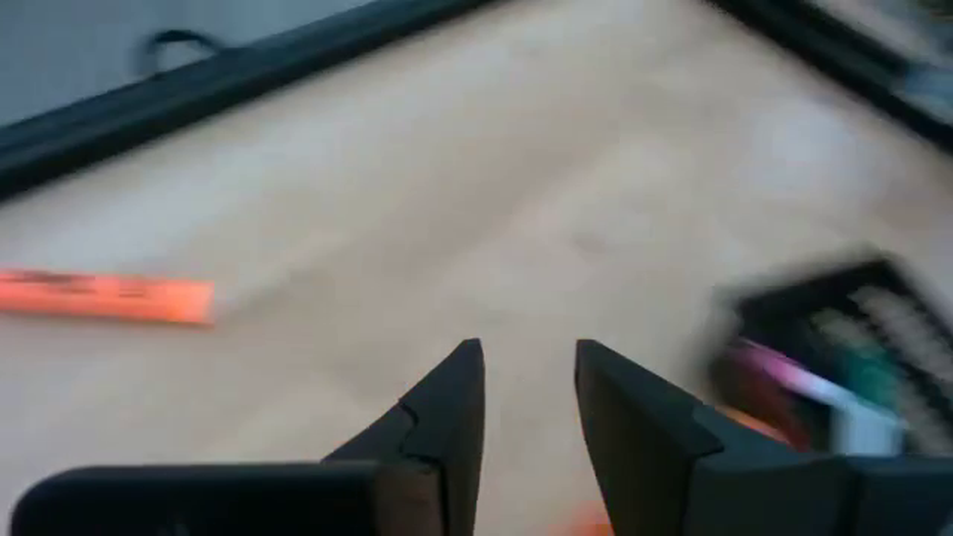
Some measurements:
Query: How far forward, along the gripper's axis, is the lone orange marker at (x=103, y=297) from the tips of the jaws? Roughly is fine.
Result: Something like 4 in.
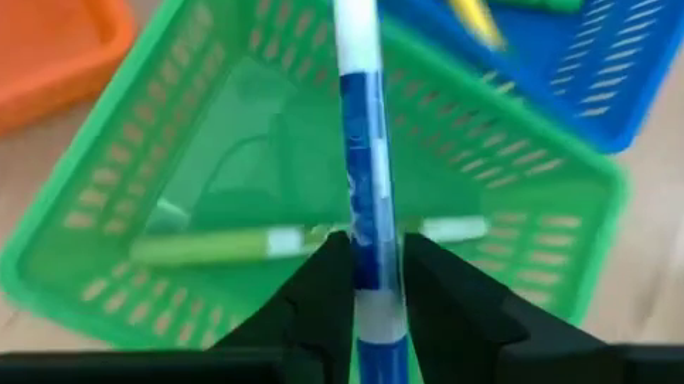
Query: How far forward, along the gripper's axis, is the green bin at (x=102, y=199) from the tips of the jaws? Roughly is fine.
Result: Something like 1 in.
